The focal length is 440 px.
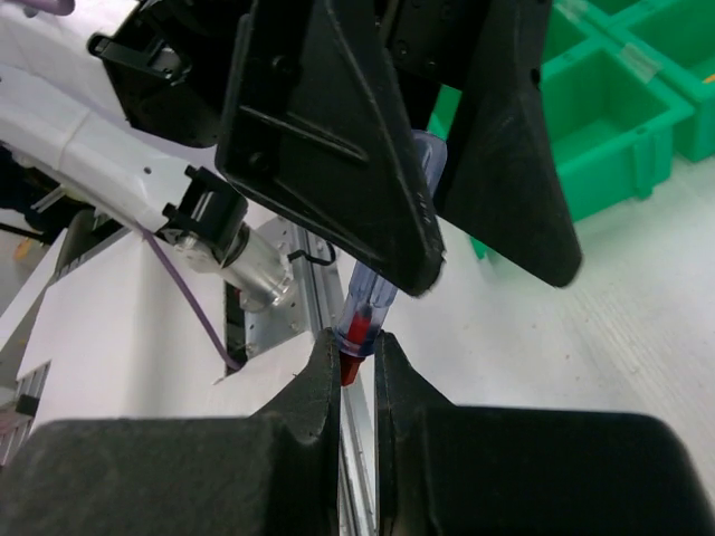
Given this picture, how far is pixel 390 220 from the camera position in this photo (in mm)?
106

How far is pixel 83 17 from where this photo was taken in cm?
23.0

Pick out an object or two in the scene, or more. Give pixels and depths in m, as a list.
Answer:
- screwdriver (374, 296): 0.128 m
- green bin (609, 123): 0.410 m

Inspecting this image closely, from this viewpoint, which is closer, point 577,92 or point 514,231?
point 514,231

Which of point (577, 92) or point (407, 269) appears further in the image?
point (577, 92)

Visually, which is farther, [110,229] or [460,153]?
[110,229]

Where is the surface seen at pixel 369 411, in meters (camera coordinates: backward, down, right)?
(-0.394, 0.126, 0.006)

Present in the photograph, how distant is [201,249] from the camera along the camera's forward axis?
1.403 feet

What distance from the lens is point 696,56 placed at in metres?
0.390

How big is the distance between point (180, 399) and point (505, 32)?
511 millimetres

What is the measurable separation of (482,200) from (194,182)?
32.9 centimetres

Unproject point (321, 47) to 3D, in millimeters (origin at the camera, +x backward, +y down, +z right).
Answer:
(-116, -59, -11)

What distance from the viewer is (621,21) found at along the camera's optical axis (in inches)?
14.31

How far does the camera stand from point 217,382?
0.504 m

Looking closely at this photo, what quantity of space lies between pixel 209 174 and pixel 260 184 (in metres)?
0.324

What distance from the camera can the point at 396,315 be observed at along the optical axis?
17.02 inches

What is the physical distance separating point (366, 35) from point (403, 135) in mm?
27

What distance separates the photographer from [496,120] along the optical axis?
6.35 inches
